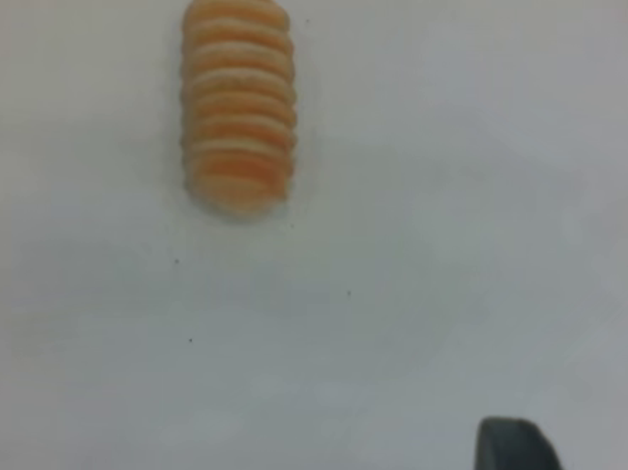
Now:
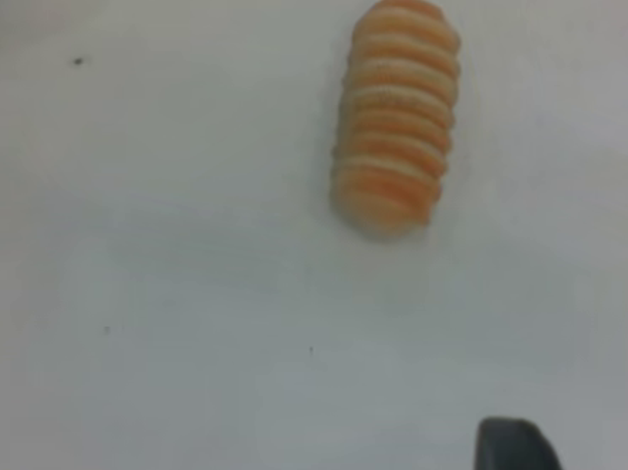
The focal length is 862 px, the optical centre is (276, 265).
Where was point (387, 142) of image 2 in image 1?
[232, 123]
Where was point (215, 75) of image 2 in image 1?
[51, 85]
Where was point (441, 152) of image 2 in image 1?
[287, 126]
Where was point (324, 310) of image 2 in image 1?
[199, 297]
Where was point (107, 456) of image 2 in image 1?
out of view
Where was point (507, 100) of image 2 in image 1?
[343, 69]
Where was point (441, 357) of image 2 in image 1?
[319, 323]
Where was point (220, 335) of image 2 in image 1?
[98, 341]
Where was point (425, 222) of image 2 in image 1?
[282, 195]
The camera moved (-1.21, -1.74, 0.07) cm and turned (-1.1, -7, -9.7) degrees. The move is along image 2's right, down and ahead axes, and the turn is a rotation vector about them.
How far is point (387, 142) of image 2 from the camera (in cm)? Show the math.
Same point in image 1: (232, 123)
Lens distortion: small
Without the rotation = (232, 123) rotated by (1.1, 7, 9.7) degrees = (363, 109)
Shift in y = 109 - 142 = -33 px
Pixels from centre = 109 - 265 = -156 px
Depth = (focal length × move down - pixels from centre × move ahead) / shift = (862 × (-1.74) - (-156) × 0.07) / (-33) = (-1499.88 - (-10.92)) / (-33) = -1488.96 / (-33) = 45.1 cm
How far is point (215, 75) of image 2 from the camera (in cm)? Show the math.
Same point in image 1: (51, 85)
Lens distortion: small
Without the rotation = (51, 85) rotated by (1.1, 7, 9.7) degrees = (193, 46)
Shift in y = 46 - 75 = -29 px
Pixels from centre = 46 - 265 = -219 px
Depth = (focal length × move down - pixels from centre × move ahead) / shift = (862 × (-1.74) - (-219) × 0.07) / (-29) = (-1499.88 - (-15.33)) / (-29) = -1484.55 / (-29) = 51.2 cm
